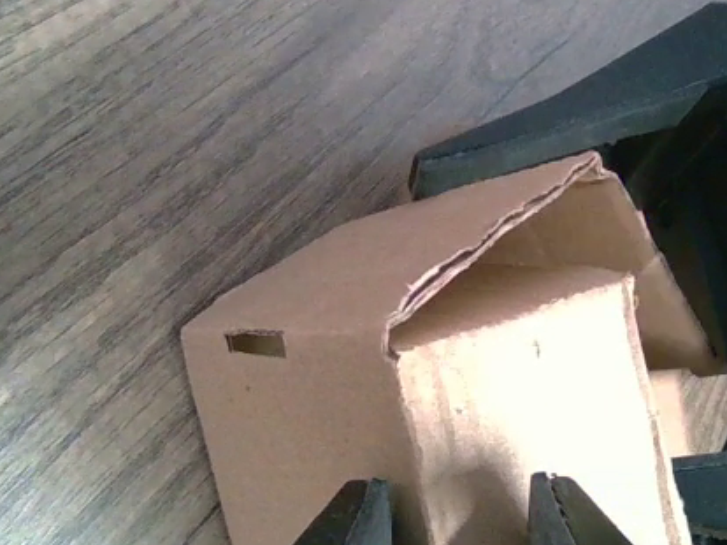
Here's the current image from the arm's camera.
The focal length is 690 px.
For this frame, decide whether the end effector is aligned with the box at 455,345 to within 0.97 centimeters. No
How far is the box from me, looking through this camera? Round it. 9 centimeters
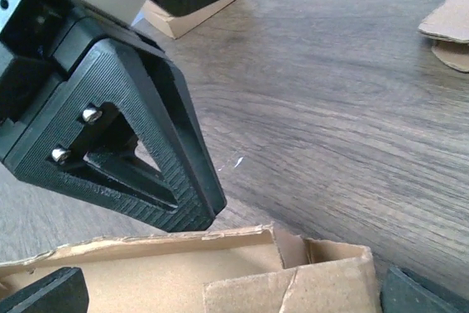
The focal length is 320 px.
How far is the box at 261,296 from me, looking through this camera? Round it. 9 centimeters
